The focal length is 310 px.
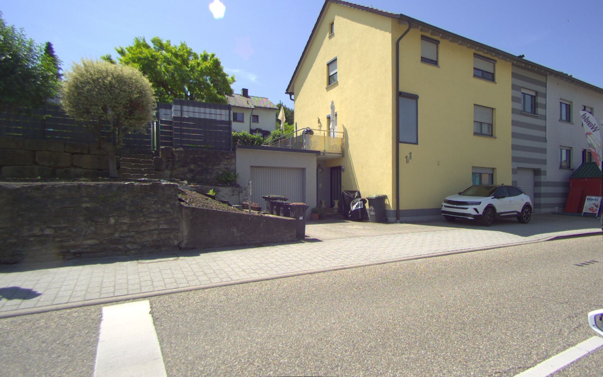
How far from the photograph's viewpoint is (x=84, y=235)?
5671 millimetres

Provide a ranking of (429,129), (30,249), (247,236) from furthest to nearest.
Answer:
(429,129) > (247,236) > (30,249)

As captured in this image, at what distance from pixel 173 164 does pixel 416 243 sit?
8295mm

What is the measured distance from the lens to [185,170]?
1098 centimetres

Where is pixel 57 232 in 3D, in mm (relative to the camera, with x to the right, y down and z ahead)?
(-4347, 715, 5456)

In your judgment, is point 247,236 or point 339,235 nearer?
point 247,236

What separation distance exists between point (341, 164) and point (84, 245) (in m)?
11.2

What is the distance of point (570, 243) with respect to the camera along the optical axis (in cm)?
853

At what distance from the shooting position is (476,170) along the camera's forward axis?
15.3 m

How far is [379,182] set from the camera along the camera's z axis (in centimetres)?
1273

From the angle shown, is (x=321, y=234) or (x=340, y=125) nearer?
(x=321, y=234)

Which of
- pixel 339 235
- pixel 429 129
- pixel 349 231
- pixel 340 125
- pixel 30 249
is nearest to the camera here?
pixel 30 249

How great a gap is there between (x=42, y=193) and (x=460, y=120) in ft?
49.9

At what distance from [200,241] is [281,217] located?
78.7 inches

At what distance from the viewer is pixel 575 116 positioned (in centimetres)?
2006

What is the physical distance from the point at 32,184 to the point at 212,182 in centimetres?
621

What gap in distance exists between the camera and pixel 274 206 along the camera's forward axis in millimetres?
9181

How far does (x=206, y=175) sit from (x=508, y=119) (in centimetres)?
1554

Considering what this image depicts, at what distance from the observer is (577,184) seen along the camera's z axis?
58.9 feet

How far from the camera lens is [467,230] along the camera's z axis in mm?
10087

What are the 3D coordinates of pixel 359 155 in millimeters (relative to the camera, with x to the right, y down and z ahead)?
(2500, -1530, 13888)

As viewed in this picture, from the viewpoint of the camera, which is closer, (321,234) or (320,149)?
(321,234)

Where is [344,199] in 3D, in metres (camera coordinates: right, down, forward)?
(1.75, 0.34, 13.39)
